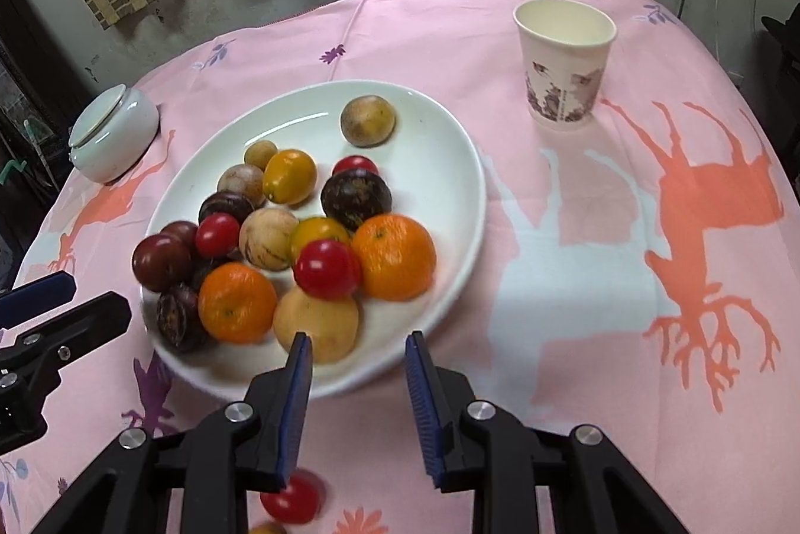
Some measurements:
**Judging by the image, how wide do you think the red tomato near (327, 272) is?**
0.032m

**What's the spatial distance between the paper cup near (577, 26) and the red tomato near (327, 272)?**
0.247m

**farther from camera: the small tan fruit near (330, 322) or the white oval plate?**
The white oval plate

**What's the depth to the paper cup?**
0.193m

